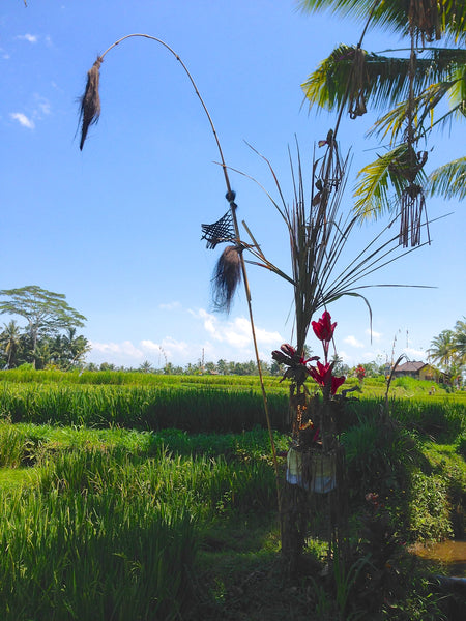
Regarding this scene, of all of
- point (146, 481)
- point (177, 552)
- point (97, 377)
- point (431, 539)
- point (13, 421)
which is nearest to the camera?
point (177, 552)

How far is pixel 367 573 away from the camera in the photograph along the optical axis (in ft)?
6.16

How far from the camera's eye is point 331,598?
1.84 meters

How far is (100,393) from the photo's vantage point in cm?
660

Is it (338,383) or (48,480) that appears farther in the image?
(48,480)

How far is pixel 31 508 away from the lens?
2.31 metres

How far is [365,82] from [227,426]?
5208 mm

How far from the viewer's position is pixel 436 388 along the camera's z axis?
1595cm

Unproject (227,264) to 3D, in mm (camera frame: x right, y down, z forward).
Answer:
(-32, -262, 2566)

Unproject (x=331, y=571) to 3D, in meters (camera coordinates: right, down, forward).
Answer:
(0.41, 1.08, 1.87)

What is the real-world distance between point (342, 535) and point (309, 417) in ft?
1.70

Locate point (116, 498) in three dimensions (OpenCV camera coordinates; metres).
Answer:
(-0.66, 1.06, 2.55)

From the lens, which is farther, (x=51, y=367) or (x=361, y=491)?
(x=51, y=367)

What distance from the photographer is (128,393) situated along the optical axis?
6559mm

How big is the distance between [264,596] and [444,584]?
1.05 metres

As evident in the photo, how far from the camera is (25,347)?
3791cm

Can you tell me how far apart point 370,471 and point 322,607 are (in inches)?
93.1

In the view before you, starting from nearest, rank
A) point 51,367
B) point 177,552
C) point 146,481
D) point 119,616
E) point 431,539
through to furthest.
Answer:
point 119,616
point 177,552
point 146,481
point 431,539
point 51,367

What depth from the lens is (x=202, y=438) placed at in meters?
5.15

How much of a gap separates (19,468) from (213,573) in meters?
3.43

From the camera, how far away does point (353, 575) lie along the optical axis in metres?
1.88

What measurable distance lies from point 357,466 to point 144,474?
1910mm

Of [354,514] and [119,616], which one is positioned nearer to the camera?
[119,616]
